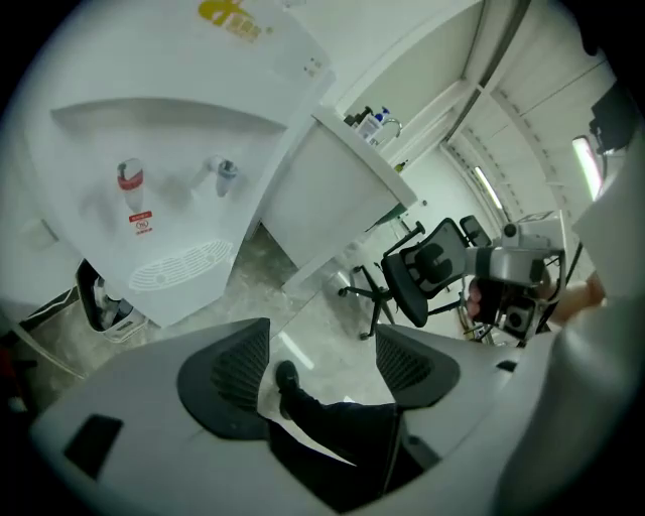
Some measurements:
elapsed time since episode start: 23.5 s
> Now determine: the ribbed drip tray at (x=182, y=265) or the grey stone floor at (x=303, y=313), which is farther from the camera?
grey stone floor
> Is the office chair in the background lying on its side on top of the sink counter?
No, it's on the floor.
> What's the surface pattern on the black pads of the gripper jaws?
The black pads have a fine textured grid of small raised ridges.
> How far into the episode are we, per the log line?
We're 23.5 s into the episode.
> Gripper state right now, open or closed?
It's open.
